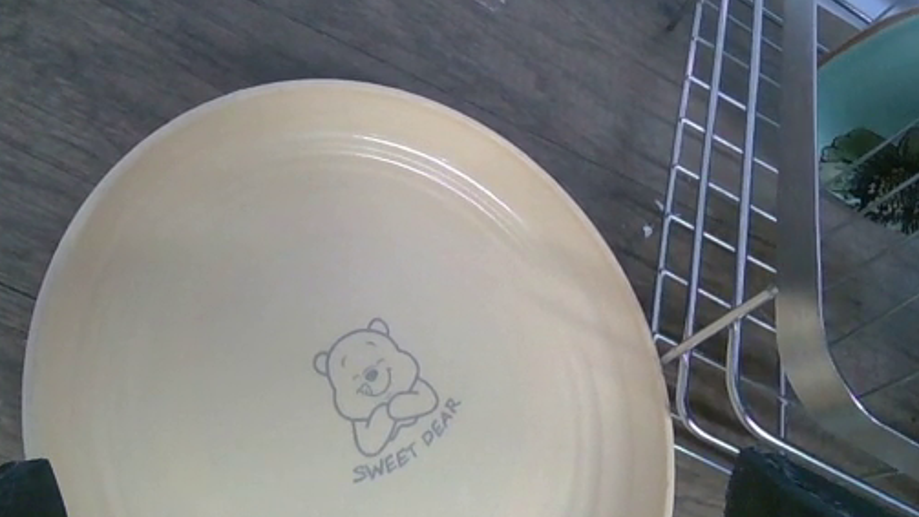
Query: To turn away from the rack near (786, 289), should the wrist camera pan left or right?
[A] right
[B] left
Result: B
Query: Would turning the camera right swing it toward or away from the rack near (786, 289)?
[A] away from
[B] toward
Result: B
